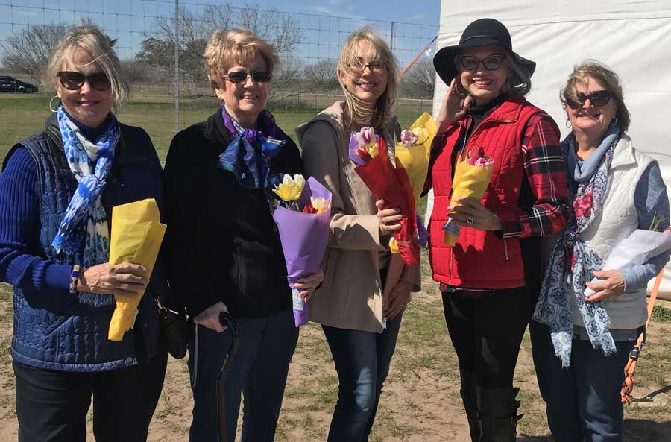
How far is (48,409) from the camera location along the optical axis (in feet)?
6.72

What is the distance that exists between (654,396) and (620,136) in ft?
7.39

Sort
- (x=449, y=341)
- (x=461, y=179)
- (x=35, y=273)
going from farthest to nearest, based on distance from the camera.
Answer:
(x=449, y=341)
(x=461, y=179)
(x=35, y=273)

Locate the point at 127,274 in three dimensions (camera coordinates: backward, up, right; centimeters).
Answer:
(-199, -18, -69)

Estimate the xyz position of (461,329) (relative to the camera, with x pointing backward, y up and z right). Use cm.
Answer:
(-275, -50, 58)

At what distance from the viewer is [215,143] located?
7.54ft

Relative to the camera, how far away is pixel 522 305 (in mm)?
2605

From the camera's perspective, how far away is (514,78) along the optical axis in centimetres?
263

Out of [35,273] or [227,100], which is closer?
[35,273]

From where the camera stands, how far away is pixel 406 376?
13.8 feet

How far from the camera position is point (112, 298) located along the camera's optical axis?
2066 mm

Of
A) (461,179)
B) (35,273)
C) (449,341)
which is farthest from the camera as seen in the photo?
(449,341)

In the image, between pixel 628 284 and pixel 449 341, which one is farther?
pixel 449 341

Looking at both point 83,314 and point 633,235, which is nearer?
point 83,314

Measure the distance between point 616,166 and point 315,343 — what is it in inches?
113

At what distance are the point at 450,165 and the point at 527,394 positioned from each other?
6.95 feet

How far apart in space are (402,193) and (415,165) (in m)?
0.12

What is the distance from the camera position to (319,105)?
12.6 metres

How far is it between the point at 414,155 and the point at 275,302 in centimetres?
80

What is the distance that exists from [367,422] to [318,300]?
1.94ft

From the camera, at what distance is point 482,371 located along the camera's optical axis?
266 centimetres

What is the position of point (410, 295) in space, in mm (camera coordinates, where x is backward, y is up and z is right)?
(-2771, -345, 347)

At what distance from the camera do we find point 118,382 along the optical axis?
2166 mm
